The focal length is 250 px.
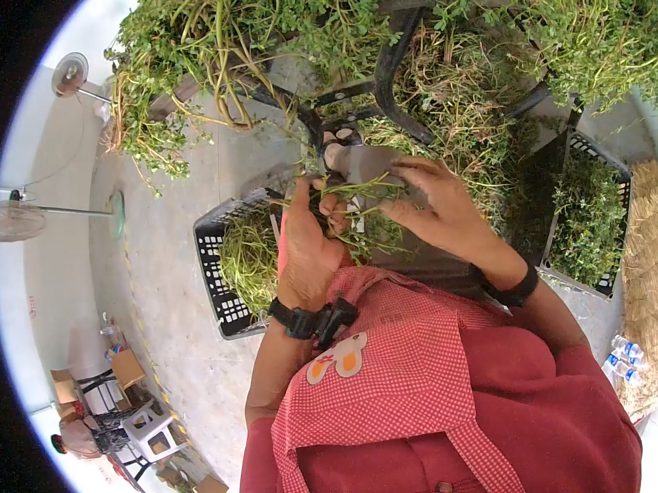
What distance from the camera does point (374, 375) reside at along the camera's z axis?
7.37 inches

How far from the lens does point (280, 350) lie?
27.1 cm

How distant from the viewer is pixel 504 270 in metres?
0.21

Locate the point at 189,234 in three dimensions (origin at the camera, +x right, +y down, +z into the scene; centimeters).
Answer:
(-79.0, -6.9, 126.7)

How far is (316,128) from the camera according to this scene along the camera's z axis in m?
0.65

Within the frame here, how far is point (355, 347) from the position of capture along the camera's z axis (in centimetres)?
23.1

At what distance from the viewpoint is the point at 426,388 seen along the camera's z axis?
0.16m

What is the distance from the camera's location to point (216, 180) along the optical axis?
1.21 metres

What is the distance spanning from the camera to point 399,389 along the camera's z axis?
0.556 ft

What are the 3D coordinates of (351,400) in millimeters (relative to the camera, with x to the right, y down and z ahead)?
(13, 123, 176)

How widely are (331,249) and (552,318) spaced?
273 mm

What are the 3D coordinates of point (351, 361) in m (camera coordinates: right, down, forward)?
(0.017, 0.103, 0.211)

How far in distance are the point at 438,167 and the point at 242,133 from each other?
115.3cm

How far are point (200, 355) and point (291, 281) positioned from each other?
1330 millimetres

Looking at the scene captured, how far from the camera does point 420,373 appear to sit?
0.18 meters

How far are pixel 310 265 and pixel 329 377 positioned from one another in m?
0.12
